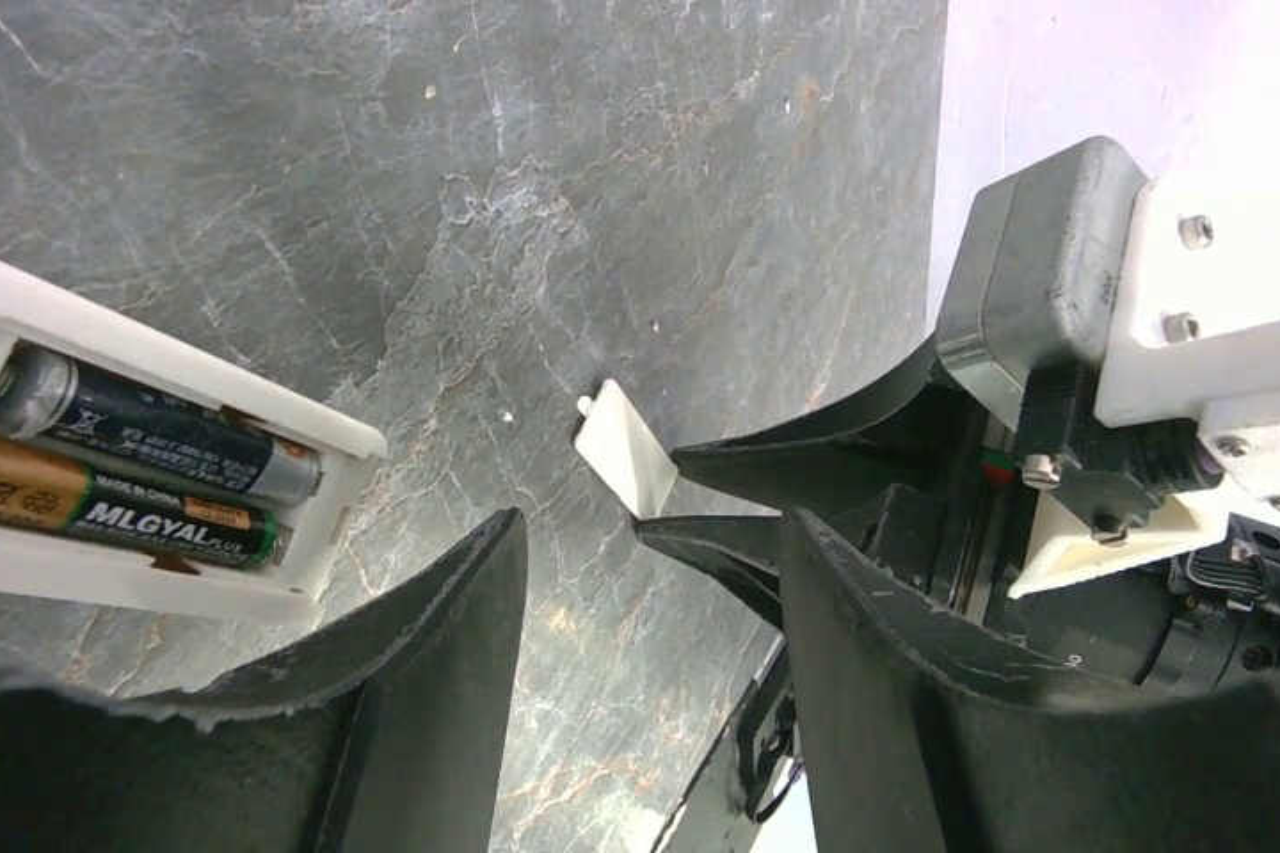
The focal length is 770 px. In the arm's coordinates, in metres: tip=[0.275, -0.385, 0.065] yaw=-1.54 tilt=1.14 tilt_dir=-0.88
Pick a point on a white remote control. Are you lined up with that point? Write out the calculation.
White remote control: pixel (2, 534)
Where the gripper would land if lowered vertically: (443, 476)
Error right in the image ~ -0.086 m
Error up in the image ~ 0.025 m, ignoring height (the point only appears below the landing spot because of the viewpoint)
Image right, in the arm's axes = (cos(yaw), sin(yaw)) = (cos(-1.54), sin(-1.54)) = (0.031, -1.000)
Image up, in the arm's axes = (-sin(yaw), cos(yaw)) = (1.000, 0.031)
Move = error right * image right + error up * image up = -0.086 * (0.031, -1.000) + 0.025 * (1.000, 0.031) = (0.022, 0.087) m
New position = tip + move = (0.275, -0.385) + (0.022, 0.087) = (0.297, -0.298) m
Distance to move = sqrt(0.022**2 + 0.087**2) = 0.090 m
Lined up (within 0.02 m)? 0.090 >= 0.02, so no
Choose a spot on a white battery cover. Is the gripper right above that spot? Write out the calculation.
White battery cover: pixel (630, 454)
Where the gripper would land if lowered vertically: (443, 476)
Error right in the image ~ 0.079 m
Error up in the image ~ -0.017 m, ignoring height (the point only appears above the landing spot because of the viewpoint)
Image right, in the arm's axes = (cos(yaw), sin(yaw)) = (cos(-1.54), sin(-1.54)) = (0.031, -1.000)
Image up, in the arm's axes = (-sin(yaw), cos(yaw)) = (1.000, 0.031)
Move = error right * image right + error up * image up = 0.079 * (0.031, -1.000) + (-0.017) * (1.000, 0.031) = (-0.015, -0.080) m
New position = tip + move = (0.275, -0.385) + (-0.015, -0.080) = (0.260, -0.465) m
Distance to move = sqrt((-0.015)**2 + (-0.080)**2) = 0.081 m
Lined up (within 0.02 m)? 0.081 >= 0.02, so no
